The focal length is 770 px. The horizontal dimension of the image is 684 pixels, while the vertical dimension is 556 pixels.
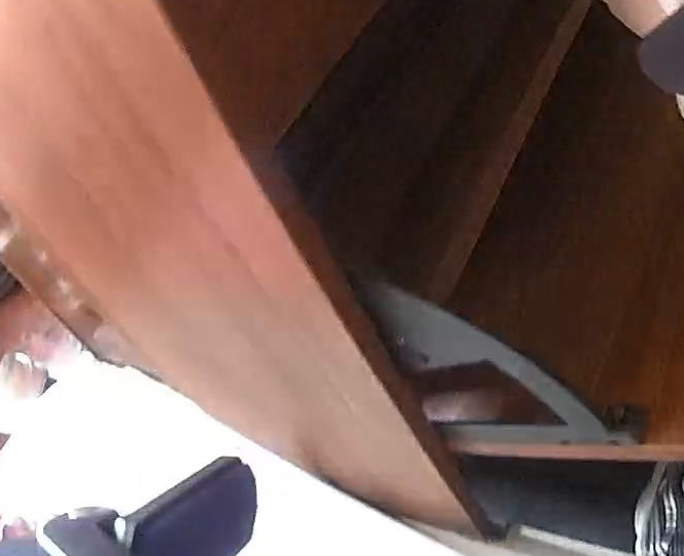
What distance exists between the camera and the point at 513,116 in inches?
16.55

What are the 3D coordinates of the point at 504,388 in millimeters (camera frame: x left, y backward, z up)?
(-82, -382, -57)

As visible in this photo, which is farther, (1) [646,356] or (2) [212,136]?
(1) [646,356]

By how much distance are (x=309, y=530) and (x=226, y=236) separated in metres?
0.135

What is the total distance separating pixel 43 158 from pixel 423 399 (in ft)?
0.786

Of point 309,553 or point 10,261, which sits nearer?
point 309,553

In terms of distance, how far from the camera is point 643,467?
522 millimetres

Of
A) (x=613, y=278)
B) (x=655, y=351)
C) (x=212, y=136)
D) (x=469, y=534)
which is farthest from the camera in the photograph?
(x=469, y=534)

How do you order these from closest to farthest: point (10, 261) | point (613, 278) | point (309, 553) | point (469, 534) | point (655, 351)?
point (309, 553), point (655, 351), point (613, 278), point (469, 534), point (10, 261)

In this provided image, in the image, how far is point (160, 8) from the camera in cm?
22.3

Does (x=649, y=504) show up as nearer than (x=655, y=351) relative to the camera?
No

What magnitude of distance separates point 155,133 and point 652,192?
331 millimetres

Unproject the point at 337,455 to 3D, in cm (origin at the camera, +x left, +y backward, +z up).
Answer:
(0.5, -52.6, -12.4)

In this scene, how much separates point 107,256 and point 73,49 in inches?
6.70

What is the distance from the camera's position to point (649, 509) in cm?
48.5

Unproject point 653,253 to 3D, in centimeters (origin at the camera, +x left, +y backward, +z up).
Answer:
(-18.6, -42.9, 1.5)

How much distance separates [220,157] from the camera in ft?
0.903

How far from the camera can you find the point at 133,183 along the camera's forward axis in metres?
0.325

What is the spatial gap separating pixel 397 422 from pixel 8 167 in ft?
0.838

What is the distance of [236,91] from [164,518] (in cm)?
18.1

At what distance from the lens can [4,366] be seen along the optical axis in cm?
79.8

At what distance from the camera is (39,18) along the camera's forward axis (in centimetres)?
25.7

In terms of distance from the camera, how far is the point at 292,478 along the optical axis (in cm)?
35.1
